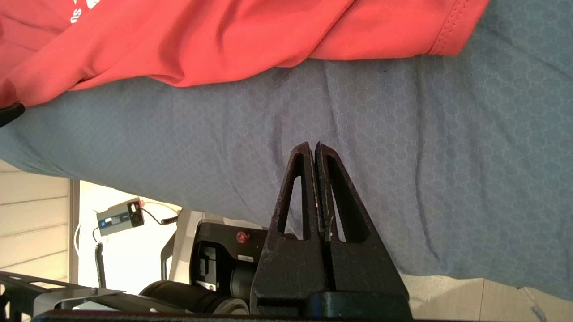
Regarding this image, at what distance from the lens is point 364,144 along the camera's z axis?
0.191 m

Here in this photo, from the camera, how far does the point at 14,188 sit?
3.822 ft

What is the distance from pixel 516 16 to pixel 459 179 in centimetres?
9.3

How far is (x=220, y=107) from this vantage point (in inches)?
9.53

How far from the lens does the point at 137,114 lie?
11.47 inches

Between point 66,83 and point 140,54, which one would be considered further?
point 66,83

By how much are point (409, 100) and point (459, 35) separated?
0.141 feet

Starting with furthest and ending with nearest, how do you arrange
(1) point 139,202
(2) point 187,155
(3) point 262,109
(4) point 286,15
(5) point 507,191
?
(1) point 139,202 > (2) point 187,155 > (3) point 262,109 > (4) point 286,15 > (5) point 507,191

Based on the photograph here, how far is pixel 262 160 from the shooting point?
23.2cm

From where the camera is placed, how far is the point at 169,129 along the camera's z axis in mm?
275

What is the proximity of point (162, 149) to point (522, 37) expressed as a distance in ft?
0.950

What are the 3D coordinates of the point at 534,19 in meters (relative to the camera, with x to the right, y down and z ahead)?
(0.130, -0.076, 0.151)

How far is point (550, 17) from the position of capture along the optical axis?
0.487 feet

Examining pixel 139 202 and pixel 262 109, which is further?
pixel 139 202

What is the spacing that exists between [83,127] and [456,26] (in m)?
0.380

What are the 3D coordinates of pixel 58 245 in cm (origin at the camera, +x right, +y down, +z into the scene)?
(-106.7, 38.5, 132.5)

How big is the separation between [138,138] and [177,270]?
0.573 m

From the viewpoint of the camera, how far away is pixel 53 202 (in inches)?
50.45

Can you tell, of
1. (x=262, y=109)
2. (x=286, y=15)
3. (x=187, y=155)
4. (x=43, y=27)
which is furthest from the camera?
(x=43, y=27)

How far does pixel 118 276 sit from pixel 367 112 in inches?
56.39

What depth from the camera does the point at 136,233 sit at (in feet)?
3.841

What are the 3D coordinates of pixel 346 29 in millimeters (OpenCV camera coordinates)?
(35, -80, 173)

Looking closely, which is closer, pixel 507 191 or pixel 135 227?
pixel 507 191
